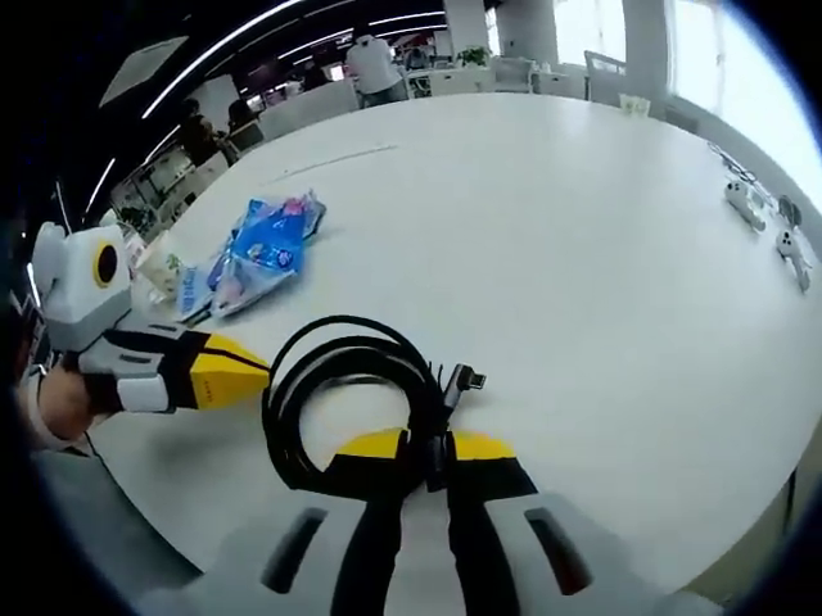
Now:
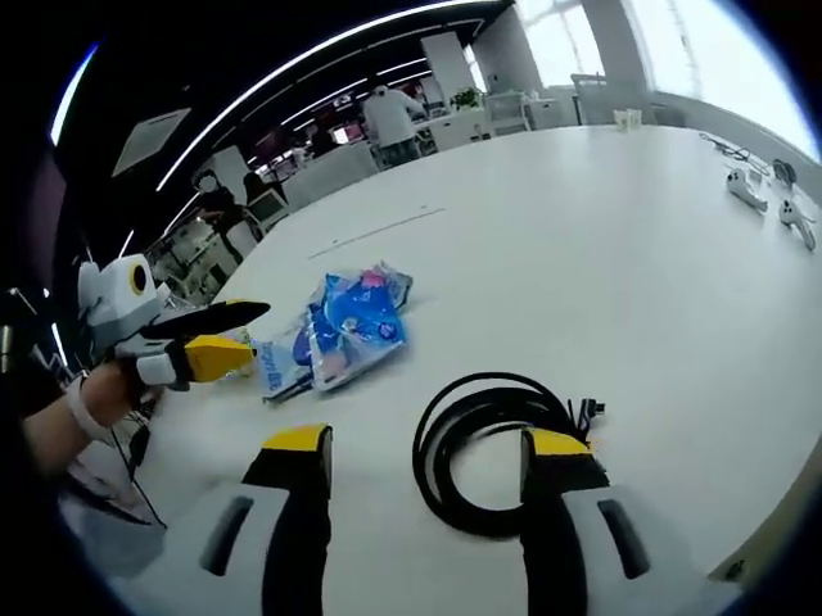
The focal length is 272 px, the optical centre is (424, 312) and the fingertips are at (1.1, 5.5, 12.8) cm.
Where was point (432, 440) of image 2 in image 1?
[290, 384]
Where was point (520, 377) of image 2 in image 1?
[384, 327]
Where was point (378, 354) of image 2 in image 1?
[270, 283]
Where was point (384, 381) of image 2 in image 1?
[272, 312]
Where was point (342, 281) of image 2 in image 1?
[264, 207]
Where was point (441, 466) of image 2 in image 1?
[290, 413]
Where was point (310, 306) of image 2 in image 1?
[233, 231]
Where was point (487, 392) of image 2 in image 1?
[349, 339]
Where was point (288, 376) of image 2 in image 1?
[199, 301]
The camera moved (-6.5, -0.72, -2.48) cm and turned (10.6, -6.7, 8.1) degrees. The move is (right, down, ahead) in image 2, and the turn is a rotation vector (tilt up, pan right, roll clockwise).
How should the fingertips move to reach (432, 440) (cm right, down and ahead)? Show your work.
Match in image 1: (290, 384)
Lens distortion: too large to triangulate
Estimated depth ≈ 17.9 cm
Right of the camera ≈ 0.6 cm
Down from the camera ≈ 9.2 cm
Offset = (right, down, depth) − fingertips = (0.6, 9.2, 17.9) − (1.1, 5.5, 12.8) = (-0.5, 3.7, 5.1) cm
Between the fingers? no
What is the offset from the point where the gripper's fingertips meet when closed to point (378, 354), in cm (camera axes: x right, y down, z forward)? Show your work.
Match in image 1: (270, 283)
Lens distortion: too large to triangulate
Estimated depth ≈ 24.1 cm
Right of the camera = (x − centre x) × depth ÷ focal length = (378 − 424) × 24.1 ÷ 272 = -4.1 cm
Down from the camera = (y − centre y) × depth ÷ focal length = (354 − 312) × 24.1 ÷ 272 = 3.7 cm
Offset = (right, down, depth) − fingertips = (-4.1, 3.7, 24.1) − (1.1, 5.5, 12.8) = (-5.2, -1.8, 11.3) cm
Between the fingers? no
